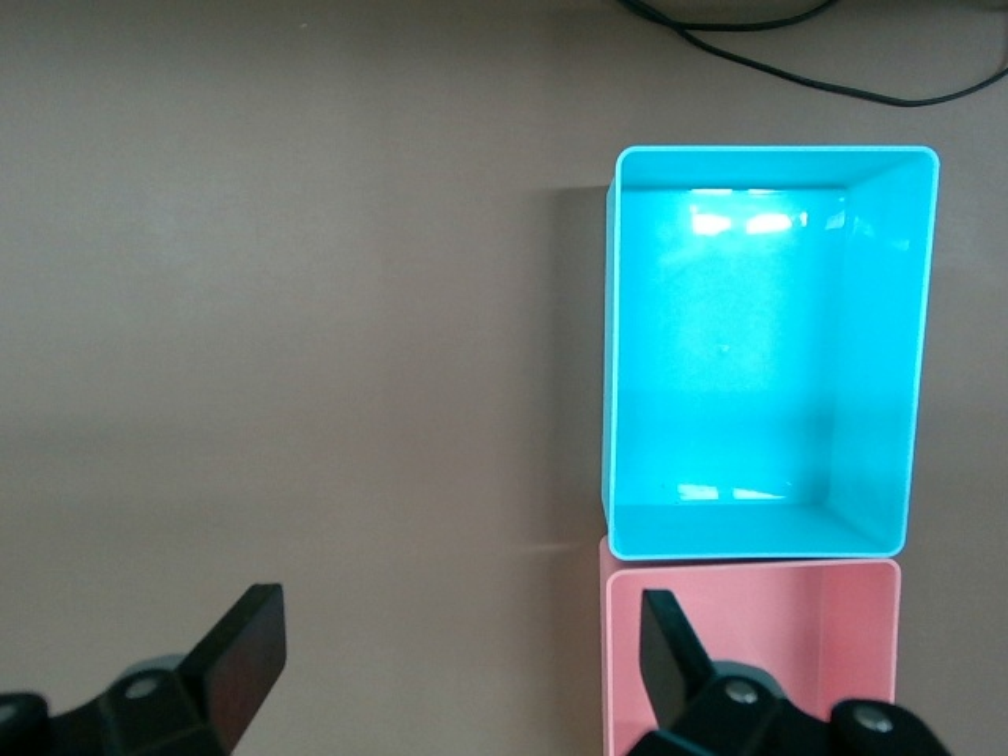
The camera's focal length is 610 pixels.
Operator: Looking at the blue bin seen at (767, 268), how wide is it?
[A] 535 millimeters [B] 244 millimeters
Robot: [B] 244 millimeters
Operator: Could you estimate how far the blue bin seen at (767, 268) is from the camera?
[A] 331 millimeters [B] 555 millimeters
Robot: [B] 555 millimeters
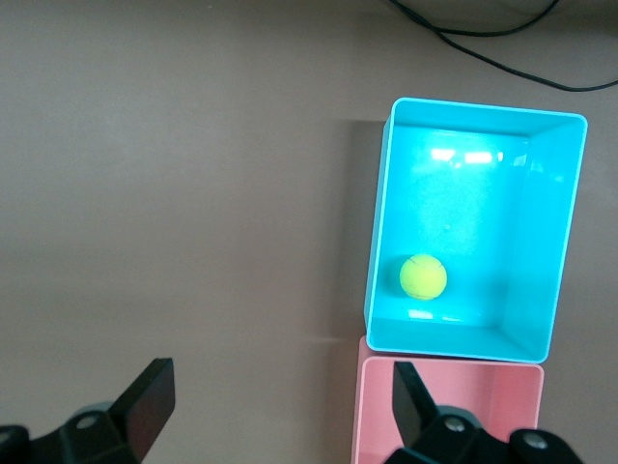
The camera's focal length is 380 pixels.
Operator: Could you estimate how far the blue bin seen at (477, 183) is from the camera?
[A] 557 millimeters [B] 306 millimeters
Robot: [A] 557 millimeters
